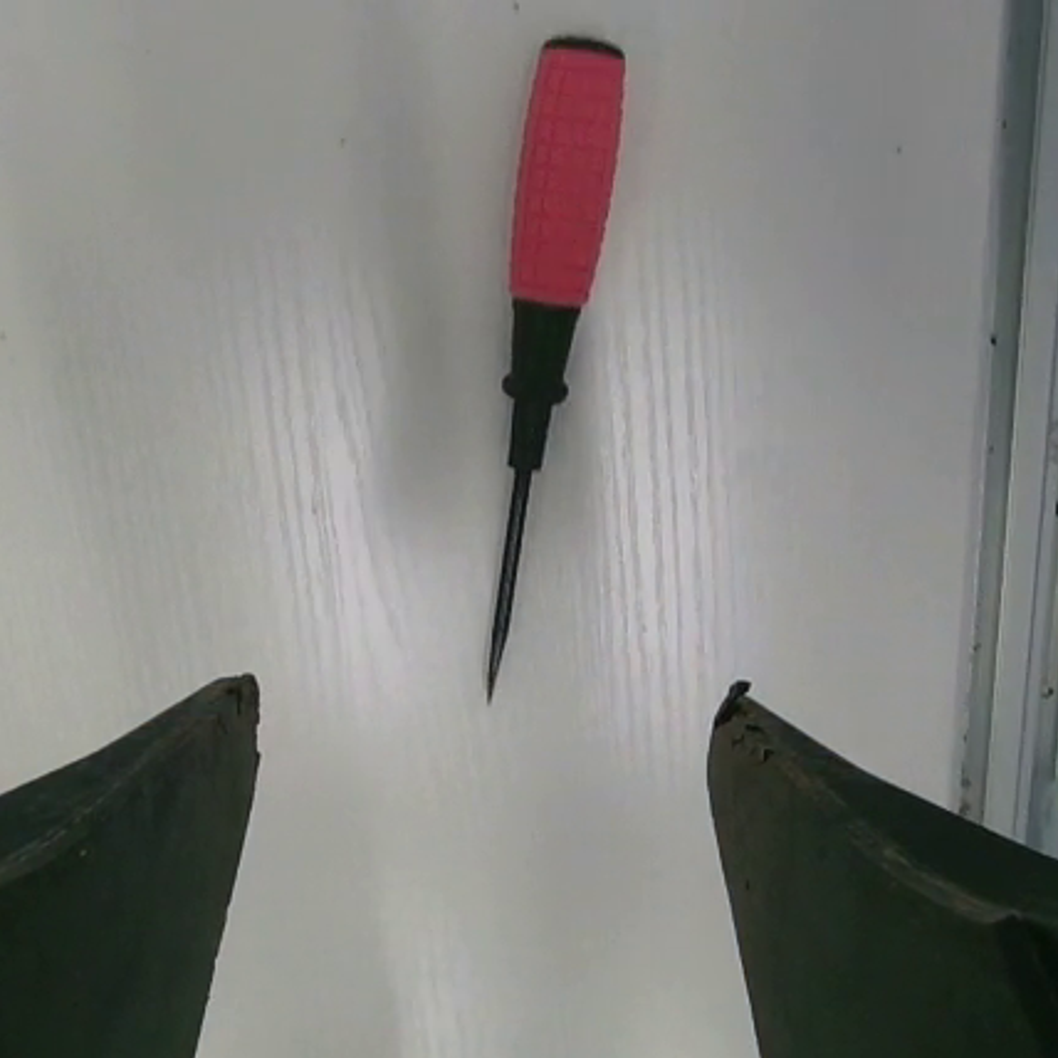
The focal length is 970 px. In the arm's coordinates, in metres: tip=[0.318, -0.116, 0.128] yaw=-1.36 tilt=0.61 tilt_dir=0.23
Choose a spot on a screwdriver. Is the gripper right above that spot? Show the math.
Screwdriver: pixel (577, 92)
Where the gripper would land: (489, 547)
Gap right in the image ≈ 0.018 m
Gap up in the image ≈ 0.105 m
Image right, in the arm's axes = (cos(yaw), sin(yaw)) = (cos(-1.36), sin(-1.36)) = (0.209, -0.978)
Image up, in the arm's axes = (-sin(yaw), cos(yaw)) = (0.978, 0.209)
Move = gap right × image right + gap up × image up = 0.018 × (0.209, -0.978) + 0.105 × (0.978, 0.209) = (0.106, 0.004) m
Goal = tip + move = (0.318, -0.116) + (0.106, 0.004) = (0.424, -0.112) m
Length of the move = √(0.106² + 0.004²) = 0.106 m
Lined up (within 0.02 m)? 0.106 ≥ 0.02, so no
